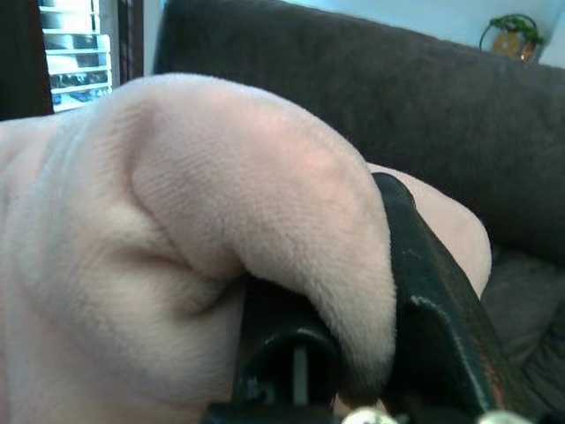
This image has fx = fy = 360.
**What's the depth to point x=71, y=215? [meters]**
Approximately 0.060 meters.

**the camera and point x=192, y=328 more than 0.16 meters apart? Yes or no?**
no

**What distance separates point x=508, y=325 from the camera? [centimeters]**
Maybe 44.7 centimeters.

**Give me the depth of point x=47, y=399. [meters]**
The depth is 0.075 meters.

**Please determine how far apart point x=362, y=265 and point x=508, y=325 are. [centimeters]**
Close to 50.1 centimeters.

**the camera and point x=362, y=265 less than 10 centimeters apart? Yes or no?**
yes

